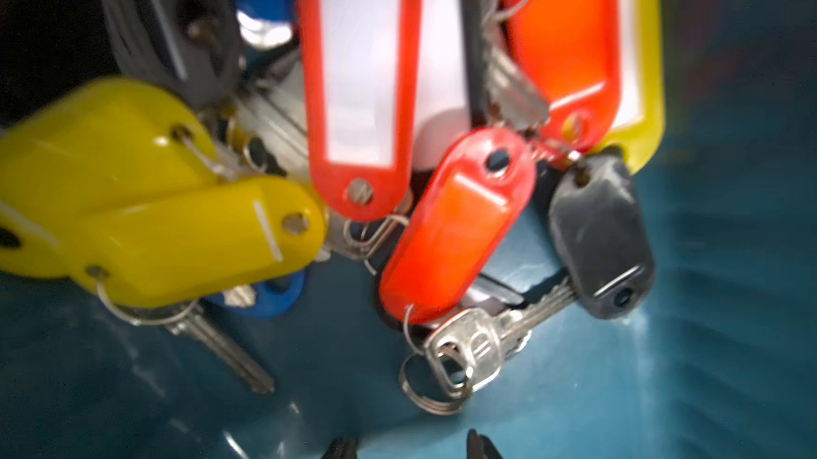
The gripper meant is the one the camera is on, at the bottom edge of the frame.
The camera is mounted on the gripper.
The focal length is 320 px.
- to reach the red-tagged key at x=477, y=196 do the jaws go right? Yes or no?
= yes
